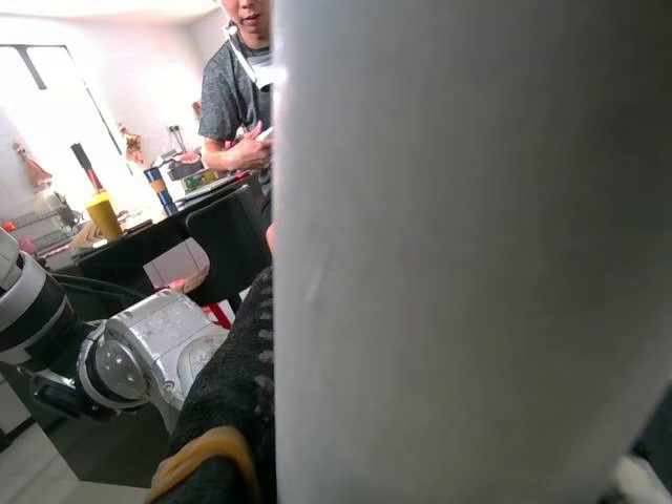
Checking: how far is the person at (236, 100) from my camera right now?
51 inches

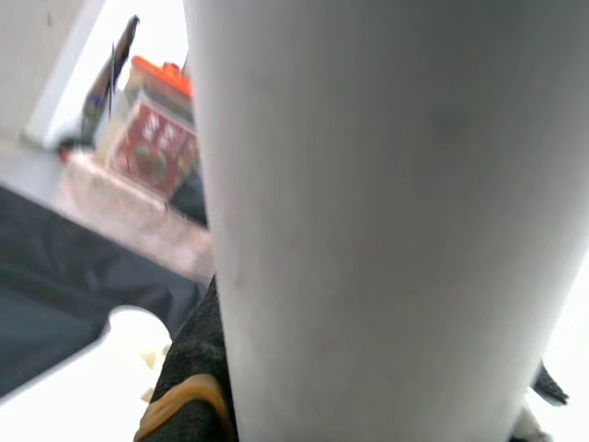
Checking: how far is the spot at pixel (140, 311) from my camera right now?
16 inches

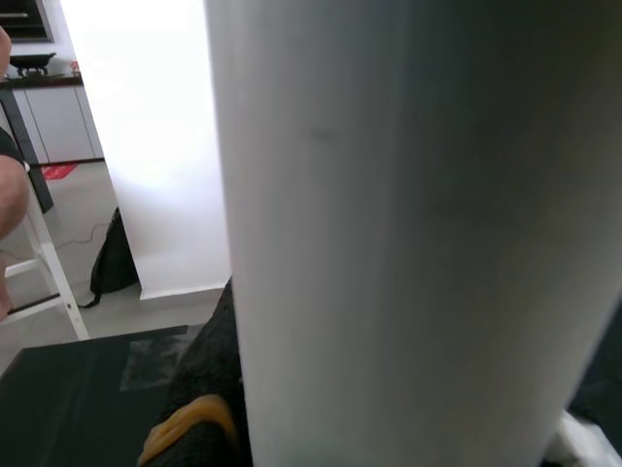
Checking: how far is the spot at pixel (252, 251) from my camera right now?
2 inches

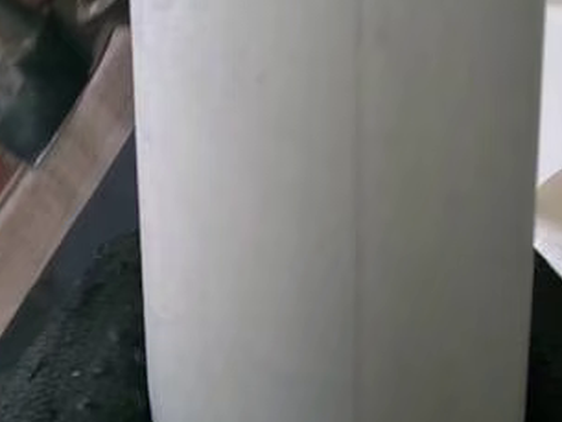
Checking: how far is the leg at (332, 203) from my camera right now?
2 inches

